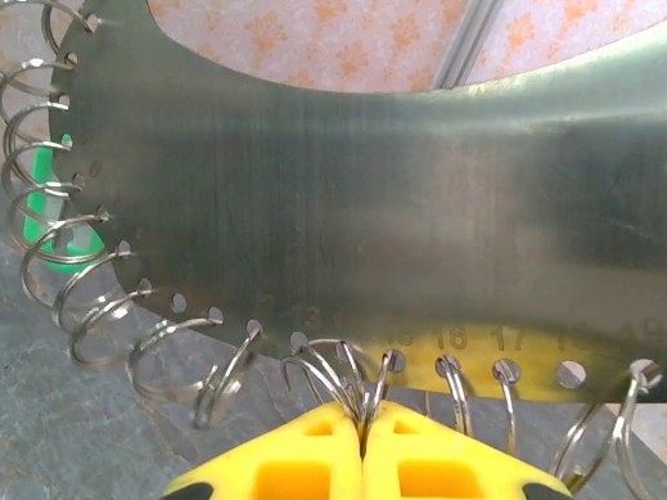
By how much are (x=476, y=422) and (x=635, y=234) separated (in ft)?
1.516

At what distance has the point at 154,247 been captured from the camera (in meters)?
0.113

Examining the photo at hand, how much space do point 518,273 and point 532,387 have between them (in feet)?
0.072

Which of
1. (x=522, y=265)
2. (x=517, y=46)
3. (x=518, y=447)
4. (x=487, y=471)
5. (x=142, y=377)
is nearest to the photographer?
(x=487, y=471)

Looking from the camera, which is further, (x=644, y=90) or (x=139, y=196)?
(x=139, y=196)

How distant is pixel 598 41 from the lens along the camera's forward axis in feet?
2.110

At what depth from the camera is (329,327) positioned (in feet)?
0.334

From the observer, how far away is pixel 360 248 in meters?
0.097

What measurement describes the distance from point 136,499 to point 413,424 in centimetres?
31.3

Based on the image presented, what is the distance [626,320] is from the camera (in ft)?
0.276

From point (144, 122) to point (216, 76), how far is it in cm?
2.0

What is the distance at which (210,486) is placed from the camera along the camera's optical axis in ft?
0.215

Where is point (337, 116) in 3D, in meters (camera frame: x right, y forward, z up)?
(0.001, 0.096, 0.026)

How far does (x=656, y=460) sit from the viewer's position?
546mm

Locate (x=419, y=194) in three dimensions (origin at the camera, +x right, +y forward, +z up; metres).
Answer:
(0.016, 0.093, 0.010)

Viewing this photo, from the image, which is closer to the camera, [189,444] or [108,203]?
[108,203]

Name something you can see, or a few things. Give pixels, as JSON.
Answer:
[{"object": "keyring", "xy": [455, 387]}, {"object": "green key", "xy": [41, 211]}]

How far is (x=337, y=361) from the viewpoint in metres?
0.101
